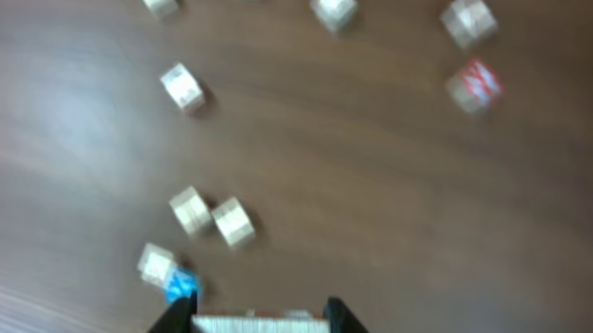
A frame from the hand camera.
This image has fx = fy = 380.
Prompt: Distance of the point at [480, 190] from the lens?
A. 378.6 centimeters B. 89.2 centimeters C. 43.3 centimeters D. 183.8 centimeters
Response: C.

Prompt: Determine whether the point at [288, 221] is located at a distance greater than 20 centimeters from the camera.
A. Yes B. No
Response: A.

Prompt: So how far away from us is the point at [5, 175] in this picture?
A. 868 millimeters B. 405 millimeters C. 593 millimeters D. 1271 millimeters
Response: B.

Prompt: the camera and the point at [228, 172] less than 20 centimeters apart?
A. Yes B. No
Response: B.

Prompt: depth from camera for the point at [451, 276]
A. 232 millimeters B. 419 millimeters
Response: B.

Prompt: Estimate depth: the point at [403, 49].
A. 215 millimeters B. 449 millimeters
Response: B.

